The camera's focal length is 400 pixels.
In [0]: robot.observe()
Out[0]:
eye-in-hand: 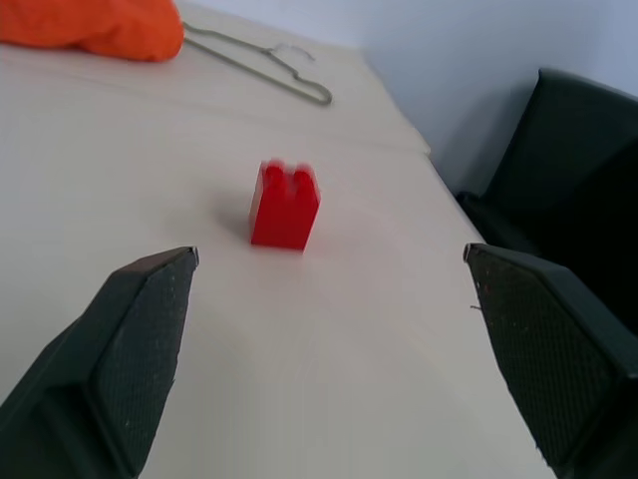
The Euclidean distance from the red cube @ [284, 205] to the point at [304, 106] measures 274 mm.
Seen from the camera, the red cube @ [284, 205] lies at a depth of 222 mm.
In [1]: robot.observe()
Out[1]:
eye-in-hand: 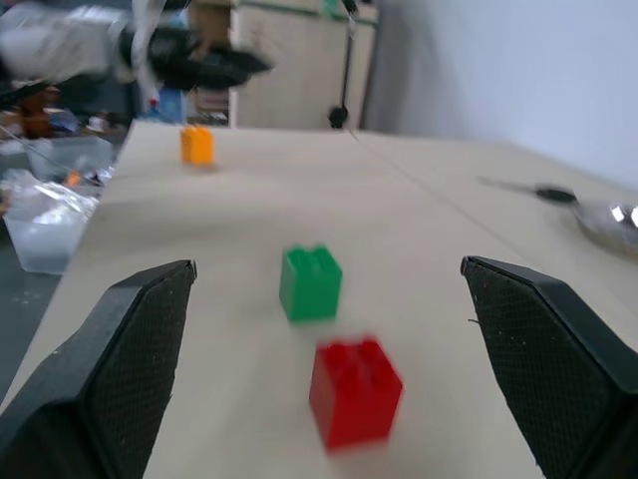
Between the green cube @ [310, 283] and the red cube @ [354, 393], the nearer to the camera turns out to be the red cube.
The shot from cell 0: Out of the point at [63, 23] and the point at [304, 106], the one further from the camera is the point at [304, 106].
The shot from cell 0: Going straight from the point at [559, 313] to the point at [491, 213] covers 799 mm.
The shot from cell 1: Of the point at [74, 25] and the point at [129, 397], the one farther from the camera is the point at [74, 25].
